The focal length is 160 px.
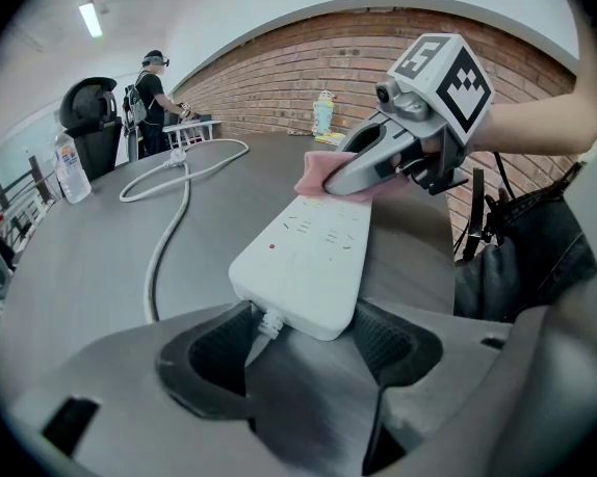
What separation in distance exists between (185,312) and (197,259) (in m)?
0.052

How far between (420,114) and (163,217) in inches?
12.07

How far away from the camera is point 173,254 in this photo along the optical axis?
0.136 meters

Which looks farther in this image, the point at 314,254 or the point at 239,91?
the point at 239,91

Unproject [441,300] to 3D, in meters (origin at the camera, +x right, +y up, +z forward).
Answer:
(0.137, -0.063, 0.115)

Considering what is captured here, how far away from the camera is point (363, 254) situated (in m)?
0.118

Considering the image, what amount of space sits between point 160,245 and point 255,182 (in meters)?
0.177

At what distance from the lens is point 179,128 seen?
1.204 meters

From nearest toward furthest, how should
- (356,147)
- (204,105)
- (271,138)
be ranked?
(356,147)
(271,138)
(204,105)

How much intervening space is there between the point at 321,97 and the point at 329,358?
0.883 meters

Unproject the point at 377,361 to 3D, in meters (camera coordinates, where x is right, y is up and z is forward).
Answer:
(0.040, -0.064, 0.065)

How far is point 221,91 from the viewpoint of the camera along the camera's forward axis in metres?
1.186

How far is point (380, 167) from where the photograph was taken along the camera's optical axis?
4.98 inches

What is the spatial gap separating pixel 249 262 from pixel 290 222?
0.052m

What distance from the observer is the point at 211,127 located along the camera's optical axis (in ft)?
5.013

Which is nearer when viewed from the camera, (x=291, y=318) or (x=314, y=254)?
(x=291, y=318)

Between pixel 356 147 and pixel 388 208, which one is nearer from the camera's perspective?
pixel 356 147

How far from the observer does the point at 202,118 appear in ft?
4.916

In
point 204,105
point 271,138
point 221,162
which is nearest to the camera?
point 221,162

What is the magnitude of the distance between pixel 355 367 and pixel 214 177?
33.5 cm

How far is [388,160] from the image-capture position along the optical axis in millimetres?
119

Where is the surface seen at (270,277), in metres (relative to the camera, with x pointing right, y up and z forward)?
(-0.017, -0.025, 0.097)

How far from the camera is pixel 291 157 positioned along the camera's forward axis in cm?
37.9
